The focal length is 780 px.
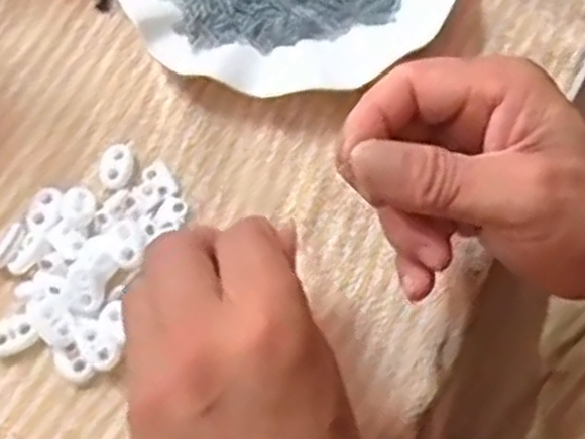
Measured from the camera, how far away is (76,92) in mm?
407

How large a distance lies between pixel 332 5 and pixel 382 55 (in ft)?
0.15

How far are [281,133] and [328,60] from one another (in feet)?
0.14

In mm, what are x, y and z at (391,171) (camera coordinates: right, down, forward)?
(34, -17, 269)

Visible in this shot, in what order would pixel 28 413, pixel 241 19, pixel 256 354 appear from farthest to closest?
pixel 241 19, pixel 28 413, pixel 256 354

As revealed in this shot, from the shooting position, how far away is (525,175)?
0.26 m

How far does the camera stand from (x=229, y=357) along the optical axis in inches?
9.77

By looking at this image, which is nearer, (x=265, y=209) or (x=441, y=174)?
(x=441, y=174)

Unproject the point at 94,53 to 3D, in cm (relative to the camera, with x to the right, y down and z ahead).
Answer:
(-10.4, -8.8, 41.4)

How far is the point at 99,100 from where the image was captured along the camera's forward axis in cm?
40.5

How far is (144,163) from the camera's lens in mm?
388

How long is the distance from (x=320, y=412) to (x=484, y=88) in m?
0.12

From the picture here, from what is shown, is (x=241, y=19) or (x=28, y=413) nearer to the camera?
(x=28, y=413)

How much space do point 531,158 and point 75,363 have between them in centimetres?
21.3

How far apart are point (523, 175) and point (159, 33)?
0.21m

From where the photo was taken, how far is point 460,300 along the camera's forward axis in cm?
36.3

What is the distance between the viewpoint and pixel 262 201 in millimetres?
382

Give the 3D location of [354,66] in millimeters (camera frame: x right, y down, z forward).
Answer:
(31, -76, 386)

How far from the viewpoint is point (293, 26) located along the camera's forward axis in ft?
1.32

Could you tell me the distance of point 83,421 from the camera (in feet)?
1.15

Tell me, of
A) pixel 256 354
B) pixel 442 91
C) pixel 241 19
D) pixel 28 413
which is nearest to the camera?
pixel 256 354

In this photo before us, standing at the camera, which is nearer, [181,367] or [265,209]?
[181,367]

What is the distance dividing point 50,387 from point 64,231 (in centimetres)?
6.8
